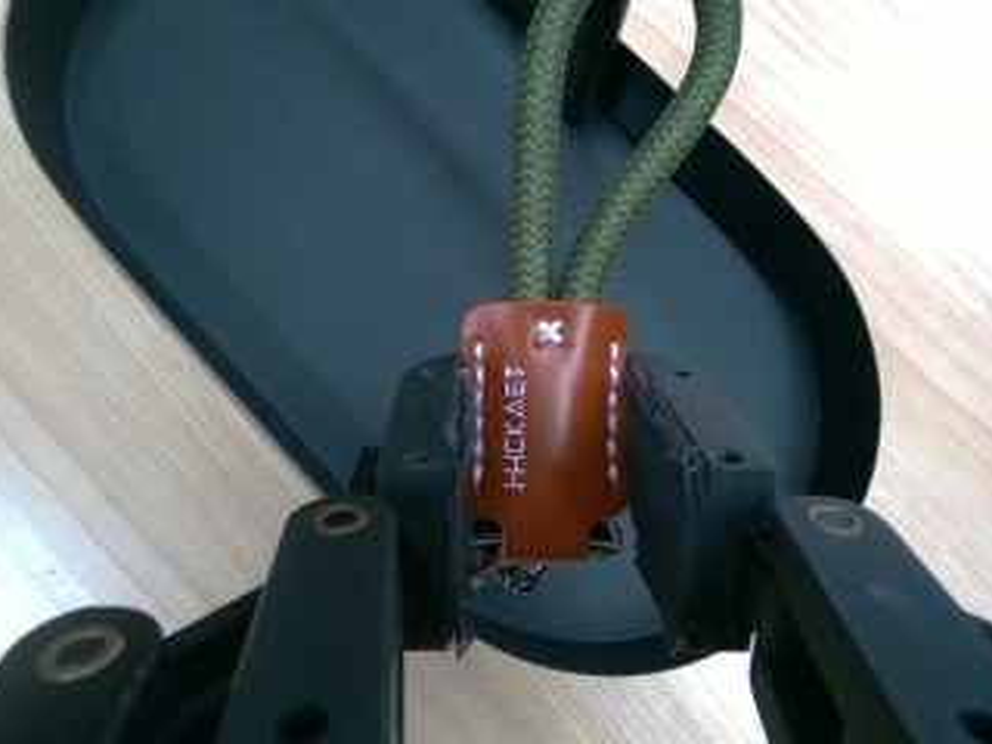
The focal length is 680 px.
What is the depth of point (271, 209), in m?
0.221
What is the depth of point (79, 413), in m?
0.208
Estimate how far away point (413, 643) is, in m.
0.076
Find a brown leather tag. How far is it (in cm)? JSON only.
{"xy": [540, 348], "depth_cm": 8.4}
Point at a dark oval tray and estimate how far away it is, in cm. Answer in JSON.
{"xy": [274, 137], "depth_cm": 22.6}
